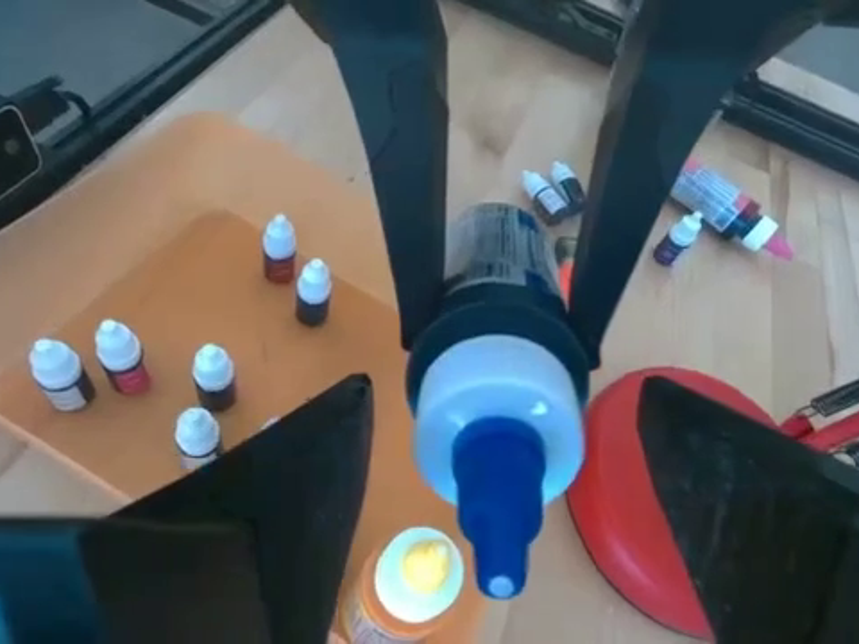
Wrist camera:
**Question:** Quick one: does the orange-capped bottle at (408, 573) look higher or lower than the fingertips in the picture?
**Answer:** lower

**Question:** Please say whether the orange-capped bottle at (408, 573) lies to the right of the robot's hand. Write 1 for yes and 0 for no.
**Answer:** 0

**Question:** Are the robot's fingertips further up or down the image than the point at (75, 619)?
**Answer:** up

